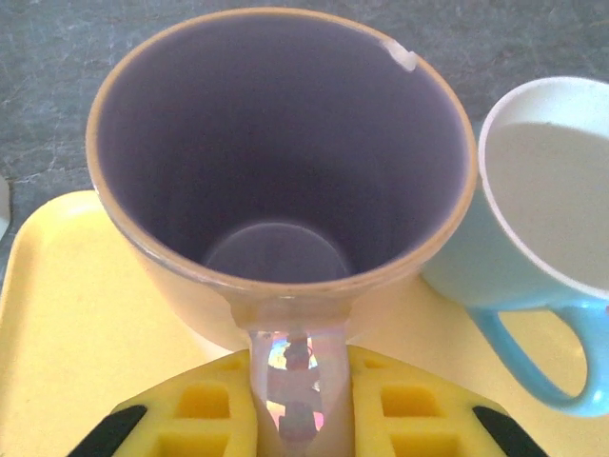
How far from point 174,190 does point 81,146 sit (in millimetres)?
159

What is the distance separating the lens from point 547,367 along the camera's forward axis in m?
0.20

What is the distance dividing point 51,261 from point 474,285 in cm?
22.1

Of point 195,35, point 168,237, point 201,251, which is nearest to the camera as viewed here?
point 195,35

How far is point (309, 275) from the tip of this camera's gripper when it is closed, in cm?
6.1

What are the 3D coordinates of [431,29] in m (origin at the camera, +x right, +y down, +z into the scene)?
(0.096, -0.153, 0.288)

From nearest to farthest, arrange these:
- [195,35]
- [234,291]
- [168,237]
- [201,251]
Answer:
[234,291], [195,35], [168,237], [201,251]

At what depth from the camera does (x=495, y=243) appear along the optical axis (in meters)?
0.13

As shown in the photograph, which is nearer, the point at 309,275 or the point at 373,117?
the point at 373,117

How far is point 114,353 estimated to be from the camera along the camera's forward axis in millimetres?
193

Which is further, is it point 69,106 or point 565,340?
point 69,106

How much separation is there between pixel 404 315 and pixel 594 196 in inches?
4.16

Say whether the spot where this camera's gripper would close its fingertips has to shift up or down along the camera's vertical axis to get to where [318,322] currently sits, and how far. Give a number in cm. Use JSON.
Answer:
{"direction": "up", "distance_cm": 1.7}

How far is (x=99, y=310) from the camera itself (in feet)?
0.65

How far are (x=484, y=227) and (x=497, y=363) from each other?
112 millimetres

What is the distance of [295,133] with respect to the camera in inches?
5.15

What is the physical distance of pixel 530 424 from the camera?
192 mm

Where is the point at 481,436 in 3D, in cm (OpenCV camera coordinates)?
(2.6, 3.2, 5.5)

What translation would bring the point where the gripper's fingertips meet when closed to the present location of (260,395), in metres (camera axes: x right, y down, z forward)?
(-0.009, -0.006, -0.030)

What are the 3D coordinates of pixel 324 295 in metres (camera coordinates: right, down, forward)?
(0.003, 0.012, 0.062)

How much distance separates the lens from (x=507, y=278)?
13.8 cm

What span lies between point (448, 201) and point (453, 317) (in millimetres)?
146

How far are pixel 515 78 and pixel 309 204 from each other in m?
0.22

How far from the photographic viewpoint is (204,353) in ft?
0.64

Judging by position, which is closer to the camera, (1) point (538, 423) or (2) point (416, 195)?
(2) point (416, 195)

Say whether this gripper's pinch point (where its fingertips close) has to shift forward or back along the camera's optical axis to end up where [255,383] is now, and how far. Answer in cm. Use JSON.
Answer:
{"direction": "back", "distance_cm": 2.9}

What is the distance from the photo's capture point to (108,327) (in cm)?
19.7
